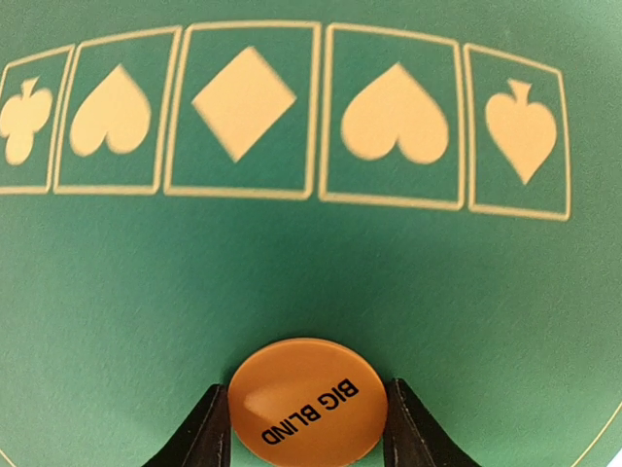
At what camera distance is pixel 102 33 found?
0.091 metres

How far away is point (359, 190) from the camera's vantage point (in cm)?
9.2

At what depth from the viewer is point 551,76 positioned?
3.54 inches

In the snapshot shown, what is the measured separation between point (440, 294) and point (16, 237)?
0.492 ft

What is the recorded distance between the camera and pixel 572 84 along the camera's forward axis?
0.090 metres

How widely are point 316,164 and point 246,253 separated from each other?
1.24 inches

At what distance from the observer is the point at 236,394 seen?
3.39 inches

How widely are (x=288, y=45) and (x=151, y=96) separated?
45 mm

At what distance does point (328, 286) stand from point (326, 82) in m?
0.059

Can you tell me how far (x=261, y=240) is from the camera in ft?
0.305

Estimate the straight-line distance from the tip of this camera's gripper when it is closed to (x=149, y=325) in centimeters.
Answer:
5.4

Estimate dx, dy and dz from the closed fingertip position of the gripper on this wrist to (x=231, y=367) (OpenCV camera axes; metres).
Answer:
(-0.023, -0.011, 0.001)

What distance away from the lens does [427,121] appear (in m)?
0.091

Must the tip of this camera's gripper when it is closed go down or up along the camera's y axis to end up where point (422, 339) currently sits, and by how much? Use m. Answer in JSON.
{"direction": "up", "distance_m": 0.019}

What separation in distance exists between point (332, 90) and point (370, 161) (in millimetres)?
24

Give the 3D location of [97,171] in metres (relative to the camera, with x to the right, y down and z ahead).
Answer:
(-0.066, -0.019, 0.093)

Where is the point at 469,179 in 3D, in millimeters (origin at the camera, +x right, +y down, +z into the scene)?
(50, -15, 92)

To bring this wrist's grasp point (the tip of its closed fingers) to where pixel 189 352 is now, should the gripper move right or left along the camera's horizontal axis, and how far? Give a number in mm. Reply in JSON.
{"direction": "left", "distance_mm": 36}

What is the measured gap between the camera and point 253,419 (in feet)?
0.278

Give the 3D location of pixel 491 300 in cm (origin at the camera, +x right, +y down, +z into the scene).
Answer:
(5.9, 2.2, 9.3)

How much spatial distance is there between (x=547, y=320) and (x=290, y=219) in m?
0.095

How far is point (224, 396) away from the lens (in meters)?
0.086
